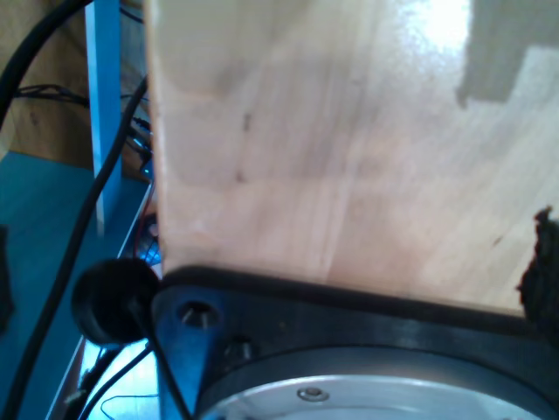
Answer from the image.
Judging by eye, the black flange at <350, 325> is 13.4 centimeters from the camera.
From where the picture was taken, the point at <488, 41> is about 8.9 centimeters away.
The point at <478, 344> sits 13.3 centimeters from the camera.
